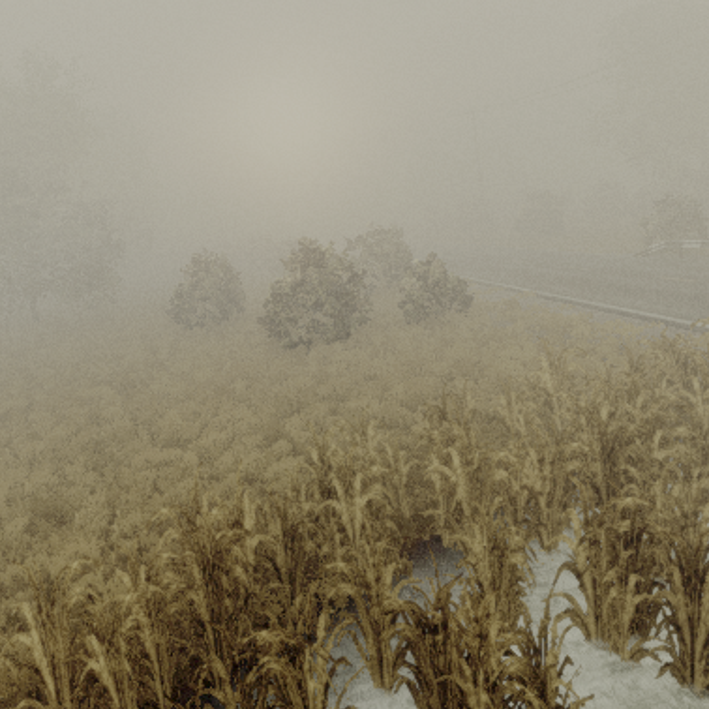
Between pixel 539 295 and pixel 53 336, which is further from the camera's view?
pixel 53 336

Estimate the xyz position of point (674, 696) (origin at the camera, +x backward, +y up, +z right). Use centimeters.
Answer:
(-705, -323, 301)

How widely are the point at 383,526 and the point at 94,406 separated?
12.0 meters

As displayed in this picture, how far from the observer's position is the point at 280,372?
18.1 m

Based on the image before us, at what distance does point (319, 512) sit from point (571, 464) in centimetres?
330

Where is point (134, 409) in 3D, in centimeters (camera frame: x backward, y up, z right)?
(-1644, -151, -619)

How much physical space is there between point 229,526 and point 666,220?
94.7ft

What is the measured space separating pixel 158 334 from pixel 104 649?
78.8ft

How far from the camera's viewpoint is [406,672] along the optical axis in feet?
23.9

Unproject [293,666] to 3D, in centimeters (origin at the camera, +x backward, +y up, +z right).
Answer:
(-585, -273, -61)

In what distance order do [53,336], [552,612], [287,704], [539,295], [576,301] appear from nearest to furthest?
1. [287,704]
2. [552,612]
3. [576,301]
4. [539,295]
5. [53,336]

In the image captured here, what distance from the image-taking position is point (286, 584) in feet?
24.4

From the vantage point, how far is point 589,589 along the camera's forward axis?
286 inches

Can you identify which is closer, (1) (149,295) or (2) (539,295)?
(2) (539,295)

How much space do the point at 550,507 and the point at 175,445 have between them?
8.39 metres

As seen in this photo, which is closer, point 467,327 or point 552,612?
point 552,612

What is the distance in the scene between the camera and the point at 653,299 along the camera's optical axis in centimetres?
2090

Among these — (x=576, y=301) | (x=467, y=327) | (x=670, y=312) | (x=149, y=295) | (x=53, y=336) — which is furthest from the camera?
(x=149, y=295)

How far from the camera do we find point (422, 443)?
34.4 ft

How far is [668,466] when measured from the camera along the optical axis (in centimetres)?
782

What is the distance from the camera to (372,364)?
17.3 metres
